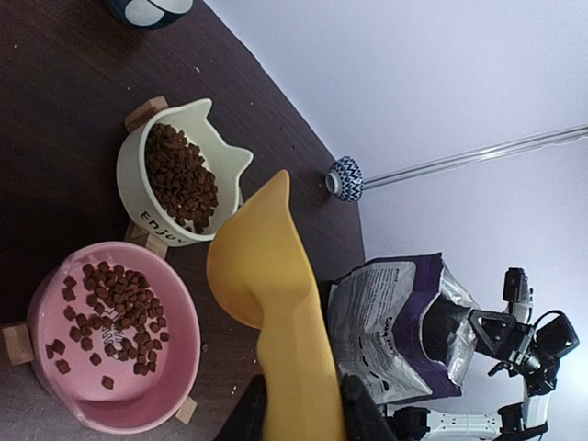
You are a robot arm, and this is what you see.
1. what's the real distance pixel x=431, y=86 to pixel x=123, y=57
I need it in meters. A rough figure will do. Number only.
0.69
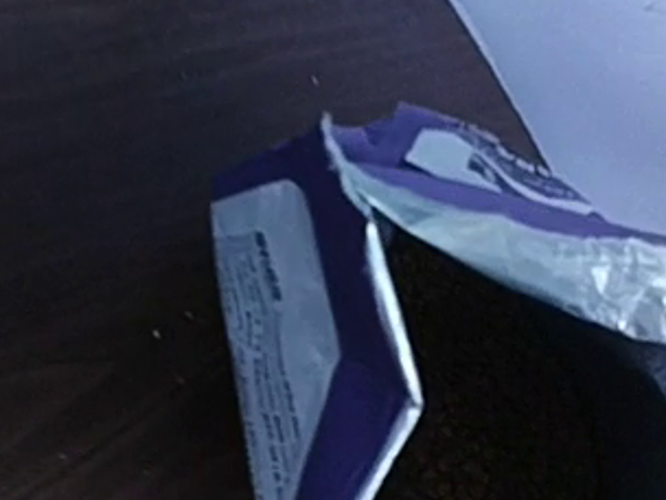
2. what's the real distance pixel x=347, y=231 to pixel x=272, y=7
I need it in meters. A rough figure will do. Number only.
0.39
